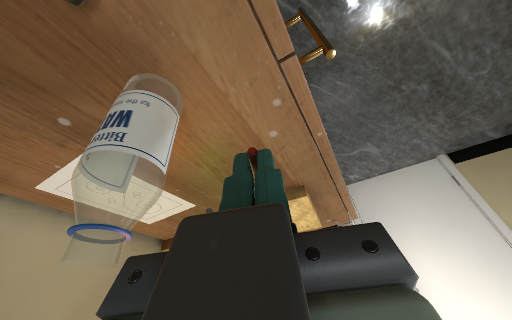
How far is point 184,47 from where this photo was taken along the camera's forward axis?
17.7 cm

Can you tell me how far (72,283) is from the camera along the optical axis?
368mm

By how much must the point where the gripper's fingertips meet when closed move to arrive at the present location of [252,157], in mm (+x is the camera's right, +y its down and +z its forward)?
(-2, -6, -9)

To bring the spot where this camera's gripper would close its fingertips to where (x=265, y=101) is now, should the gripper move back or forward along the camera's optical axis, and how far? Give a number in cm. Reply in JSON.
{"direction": "forward", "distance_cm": 7.0}

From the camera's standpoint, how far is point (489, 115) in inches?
55.68

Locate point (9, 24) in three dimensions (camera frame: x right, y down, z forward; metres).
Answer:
(-0.192, -0.106, 0.154)

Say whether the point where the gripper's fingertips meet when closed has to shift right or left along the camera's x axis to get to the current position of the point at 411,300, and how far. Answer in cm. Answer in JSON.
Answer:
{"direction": "right", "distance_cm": 3.8}

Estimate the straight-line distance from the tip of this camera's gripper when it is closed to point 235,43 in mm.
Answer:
112

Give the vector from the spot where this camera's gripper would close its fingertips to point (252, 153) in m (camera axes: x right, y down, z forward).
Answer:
(-0.002, -0.009, -0.012)

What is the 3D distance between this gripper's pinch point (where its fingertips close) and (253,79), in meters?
0.10

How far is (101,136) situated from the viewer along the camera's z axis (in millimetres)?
135

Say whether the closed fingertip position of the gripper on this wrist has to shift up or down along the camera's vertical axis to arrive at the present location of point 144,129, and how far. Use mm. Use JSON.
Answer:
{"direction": "up", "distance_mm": 27}

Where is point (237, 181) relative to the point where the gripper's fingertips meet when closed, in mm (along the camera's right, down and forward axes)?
(-11, 8, -39)

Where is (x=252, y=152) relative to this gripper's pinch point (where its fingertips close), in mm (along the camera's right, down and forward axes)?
(-2, -10, -12)

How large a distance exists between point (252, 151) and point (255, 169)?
21 millimetres

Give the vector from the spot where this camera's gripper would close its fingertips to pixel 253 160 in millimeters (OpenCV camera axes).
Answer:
(-2, -4, -6)

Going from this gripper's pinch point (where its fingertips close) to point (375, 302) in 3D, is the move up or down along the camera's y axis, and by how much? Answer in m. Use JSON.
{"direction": "down", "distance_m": 0.031}

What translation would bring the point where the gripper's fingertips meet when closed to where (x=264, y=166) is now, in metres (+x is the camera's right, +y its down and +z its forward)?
(0.006, 0.000, -0.029)
